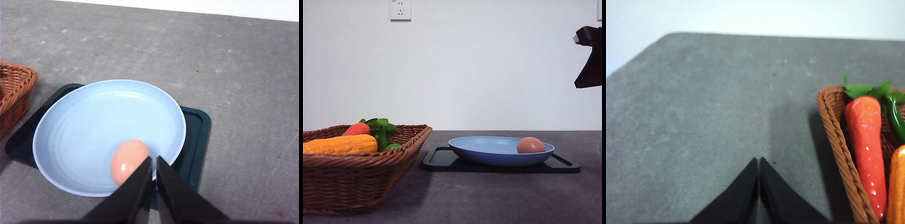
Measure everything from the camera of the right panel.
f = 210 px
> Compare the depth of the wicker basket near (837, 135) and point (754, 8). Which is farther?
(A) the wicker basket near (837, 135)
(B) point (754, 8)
B
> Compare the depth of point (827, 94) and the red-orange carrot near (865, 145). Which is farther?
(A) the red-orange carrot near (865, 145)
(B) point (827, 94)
B
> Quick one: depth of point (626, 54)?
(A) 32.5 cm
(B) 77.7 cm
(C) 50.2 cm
B
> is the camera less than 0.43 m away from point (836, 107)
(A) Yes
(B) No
A
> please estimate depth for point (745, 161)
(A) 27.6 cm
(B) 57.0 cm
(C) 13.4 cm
A
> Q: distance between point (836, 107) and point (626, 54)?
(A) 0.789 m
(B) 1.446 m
A
